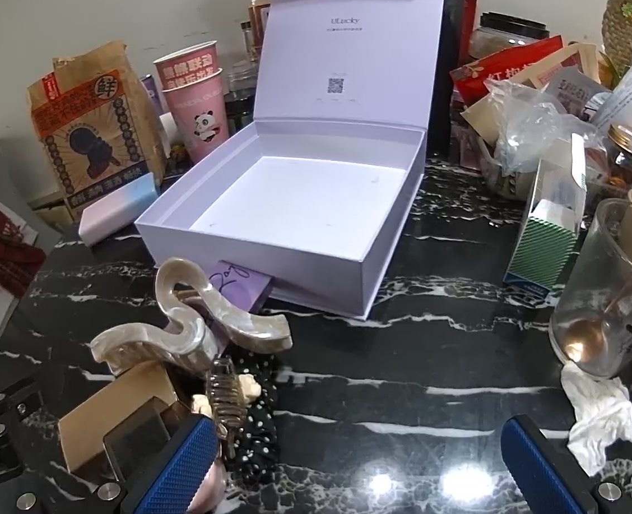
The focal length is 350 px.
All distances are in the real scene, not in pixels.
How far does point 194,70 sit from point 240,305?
32.4cm

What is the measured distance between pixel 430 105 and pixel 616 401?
0.334 meters

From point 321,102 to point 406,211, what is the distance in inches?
7.08

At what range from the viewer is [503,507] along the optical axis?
137 millimetres

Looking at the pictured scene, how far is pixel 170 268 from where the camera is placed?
20.1cm

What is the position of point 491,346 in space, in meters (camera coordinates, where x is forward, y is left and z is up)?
(0.218, -0.126, -0.062)

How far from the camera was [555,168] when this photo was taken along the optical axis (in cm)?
25.4

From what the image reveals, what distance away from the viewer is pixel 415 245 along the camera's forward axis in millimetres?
304

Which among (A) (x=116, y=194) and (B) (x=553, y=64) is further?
(A) (x=116, y=194)

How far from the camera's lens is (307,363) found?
23.1 cm

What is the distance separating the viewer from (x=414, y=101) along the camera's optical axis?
1.140 ft

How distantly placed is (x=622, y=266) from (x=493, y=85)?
0.727ft

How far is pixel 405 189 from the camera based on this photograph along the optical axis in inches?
11.52

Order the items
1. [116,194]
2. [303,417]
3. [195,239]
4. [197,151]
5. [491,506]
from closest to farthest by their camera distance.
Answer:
[491,506] → [303,417] → [195,239] → [116,194] → [197,151]

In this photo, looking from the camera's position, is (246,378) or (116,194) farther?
(116,194)

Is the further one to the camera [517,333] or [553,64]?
[553,64]

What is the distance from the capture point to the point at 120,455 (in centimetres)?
14.5

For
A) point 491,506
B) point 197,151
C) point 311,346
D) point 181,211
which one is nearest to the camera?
point 491,506

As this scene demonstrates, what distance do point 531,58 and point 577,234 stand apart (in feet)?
0.808

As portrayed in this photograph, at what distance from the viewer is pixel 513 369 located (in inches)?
7.93

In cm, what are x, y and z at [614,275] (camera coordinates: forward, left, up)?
(13.7, -16.1, -0.2)

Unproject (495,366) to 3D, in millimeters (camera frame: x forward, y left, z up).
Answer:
(206, -123, -73)

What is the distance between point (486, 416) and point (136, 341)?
22.0 centimetres
